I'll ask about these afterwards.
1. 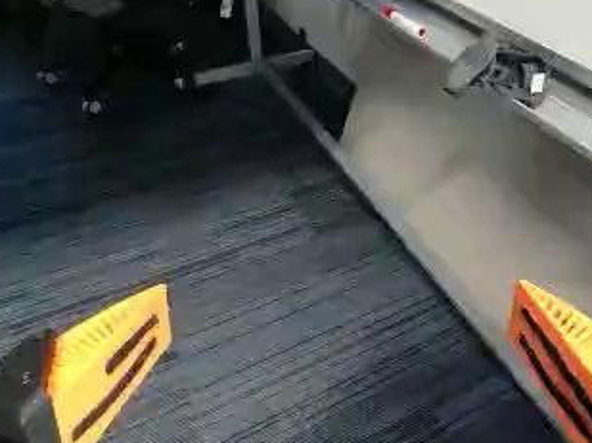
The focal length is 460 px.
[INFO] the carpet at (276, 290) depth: 123.4cm
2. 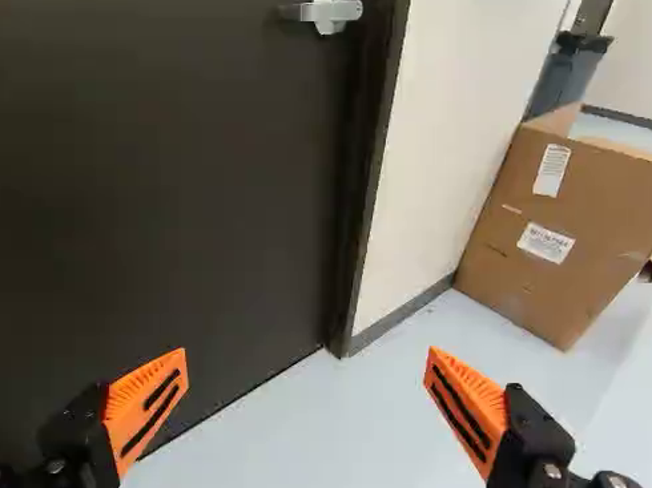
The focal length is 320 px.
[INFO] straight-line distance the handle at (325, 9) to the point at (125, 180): 42.7cm
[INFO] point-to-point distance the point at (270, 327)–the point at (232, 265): 28.8cm
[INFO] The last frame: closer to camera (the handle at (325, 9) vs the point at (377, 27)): The handle at (325, 9)
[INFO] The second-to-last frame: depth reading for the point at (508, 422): 97.0cm
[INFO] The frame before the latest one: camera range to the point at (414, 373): 105.9cm
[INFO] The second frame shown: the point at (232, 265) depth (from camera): 76.5cm
